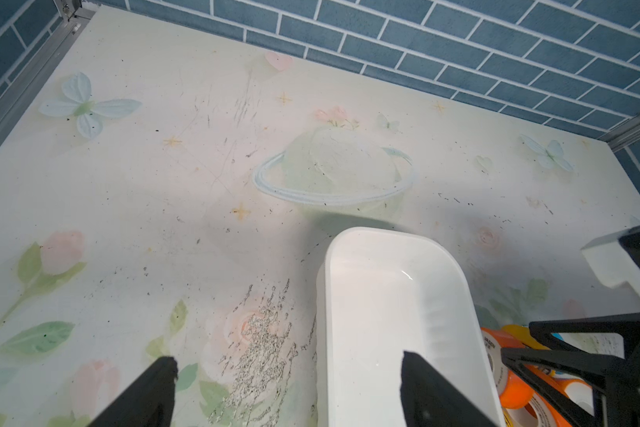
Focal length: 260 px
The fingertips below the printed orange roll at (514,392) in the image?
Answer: No.
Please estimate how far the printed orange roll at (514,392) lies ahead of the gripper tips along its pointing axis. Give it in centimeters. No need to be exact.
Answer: Around 9 cm.
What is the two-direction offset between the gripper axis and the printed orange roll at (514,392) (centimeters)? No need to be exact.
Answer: 22 cm right and 17 cm down.
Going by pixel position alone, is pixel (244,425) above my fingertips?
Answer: No.
